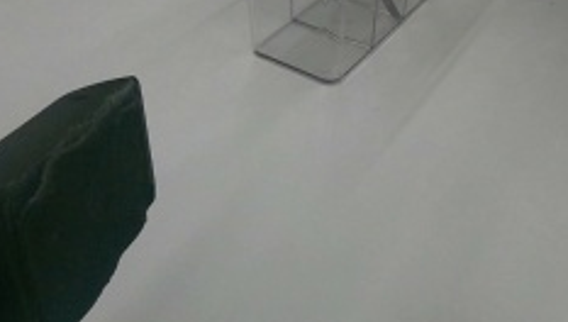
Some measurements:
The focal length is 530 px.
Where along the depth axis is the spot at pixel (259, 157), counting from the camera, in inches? About 10.0 in.
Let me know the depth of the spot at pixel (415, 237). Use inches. About 8.6 in.
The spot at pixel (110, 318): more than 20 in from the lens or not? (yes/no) No.
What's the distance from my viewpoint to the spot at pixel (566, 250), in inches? About 8.2 in.
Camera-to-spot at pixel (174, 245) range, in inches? About 8.8 in.
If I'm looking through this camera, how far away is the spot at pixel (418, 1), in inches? About 13.4 in.
